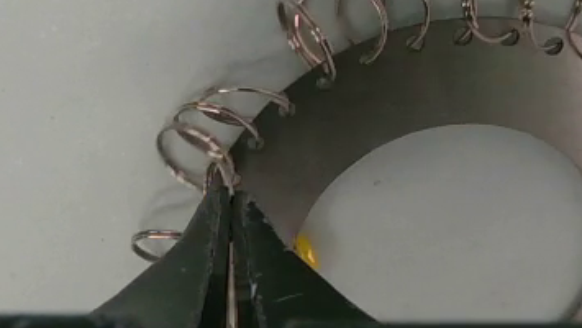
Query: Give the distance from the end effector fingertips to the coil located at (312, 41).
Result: 4.4 cm.
